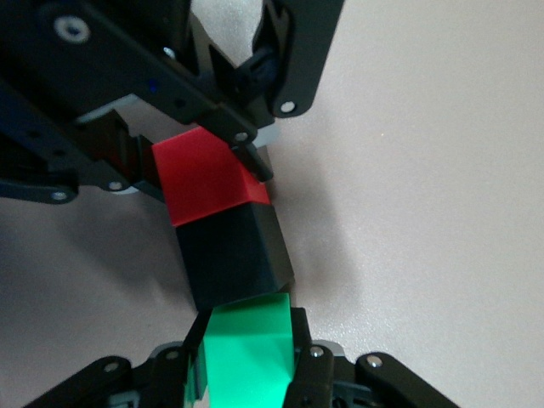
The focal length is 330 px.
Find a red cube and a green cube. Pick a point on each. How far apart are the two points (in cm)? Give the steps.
Red cube: at (208, 173), depth ≈ 13.1 cm
Green cube: at (249, 353), depth ≈ 12.4 cm
Offset across the image ≈ 7.1 cm
Depth offset = 13.1 − 12.4 = 0.7 cm
Straight-line distance = √(offset across the image² + depth offset²) = √(7.1² + 0.7²) = 7.1 cm
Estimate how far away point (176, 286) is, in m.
0.17
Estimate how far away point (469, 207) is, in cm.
16.9
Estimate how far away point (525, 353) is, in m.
0.17
